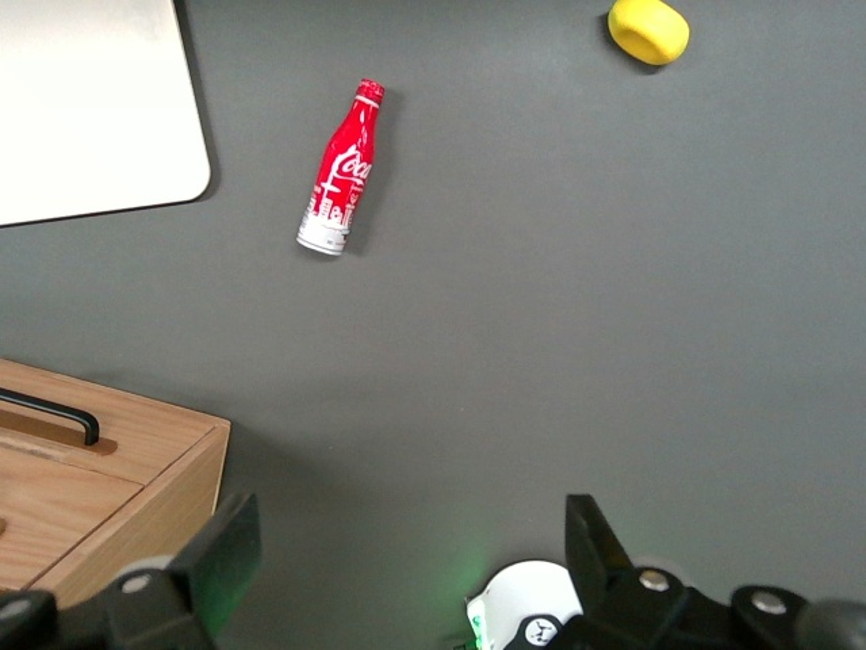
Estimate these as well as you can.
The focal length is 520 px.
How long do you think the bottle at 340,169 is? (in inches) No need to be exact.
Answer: 7 in
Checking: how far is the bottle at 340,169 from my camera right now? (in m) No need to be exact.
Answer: 0.55 m
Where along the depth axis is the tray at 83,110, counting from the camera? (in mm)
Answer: 581 mm
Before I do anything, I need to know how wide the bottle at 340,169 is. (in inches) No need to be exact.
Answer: 2 in
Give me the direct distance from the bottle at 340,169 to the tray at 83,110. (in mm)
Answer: 307 mm
